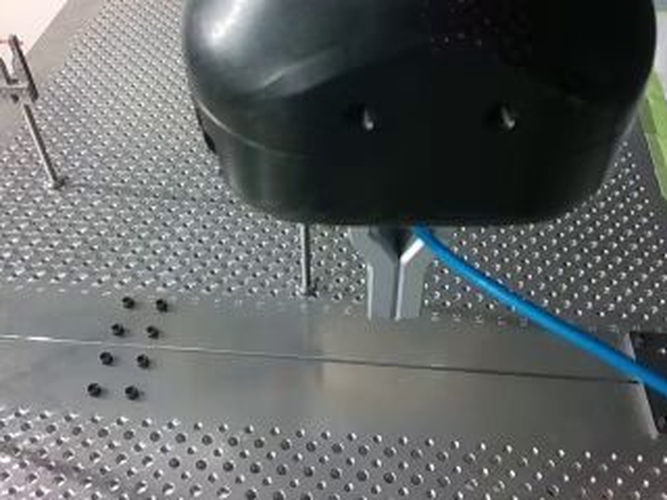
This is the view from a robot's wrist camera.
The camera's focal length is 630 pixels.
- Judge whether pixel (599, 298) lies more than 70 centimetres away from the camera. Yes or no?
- no
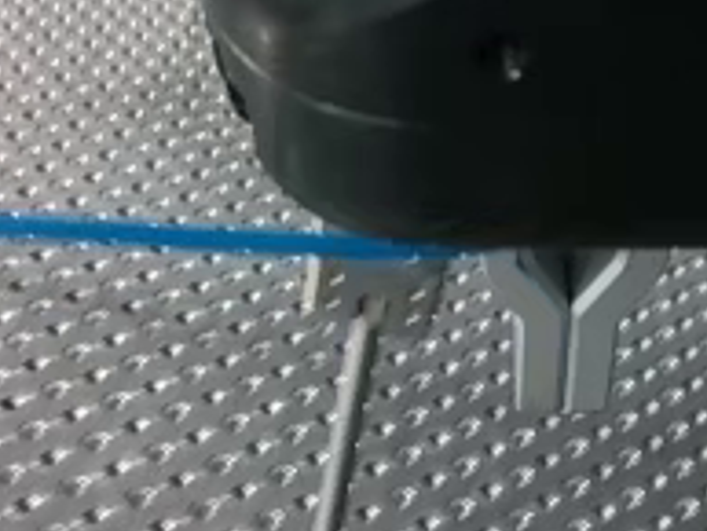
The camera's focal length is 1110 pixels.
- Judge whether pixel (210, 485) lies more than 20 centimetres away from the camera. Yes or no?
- yes
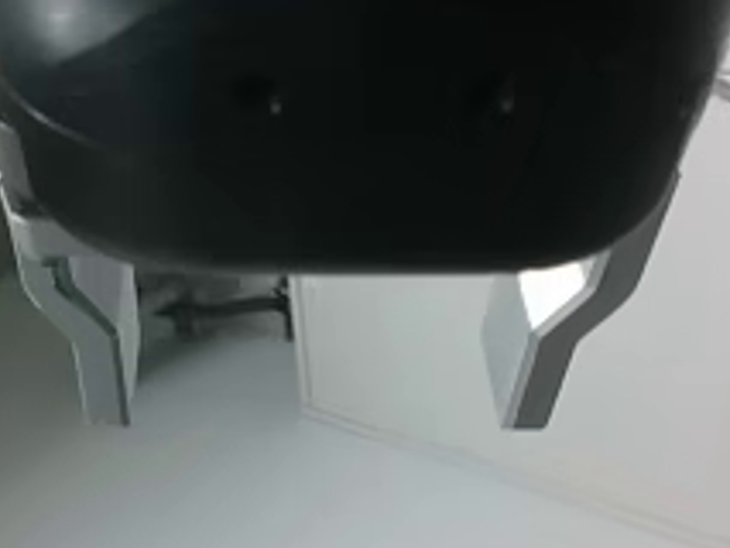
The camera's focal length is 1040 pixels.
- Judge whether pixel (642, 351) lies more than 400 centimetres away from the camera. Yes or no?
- no
